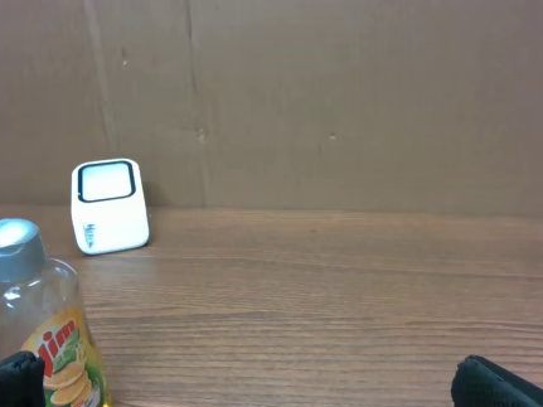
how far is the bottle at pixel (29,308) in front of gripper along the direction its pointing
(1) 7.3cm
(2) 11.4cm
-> 2
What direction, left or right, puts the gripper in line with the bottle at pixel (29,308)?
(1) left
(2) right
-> 1
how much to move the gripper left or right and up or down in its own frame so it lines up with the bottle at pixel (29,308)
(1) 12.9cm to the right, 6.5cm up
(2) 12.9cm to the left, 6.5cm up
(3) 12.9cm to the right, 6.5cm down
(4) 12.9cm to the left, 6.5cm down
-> 4
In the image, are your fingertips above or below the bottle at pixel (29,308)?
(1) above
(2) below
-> 2
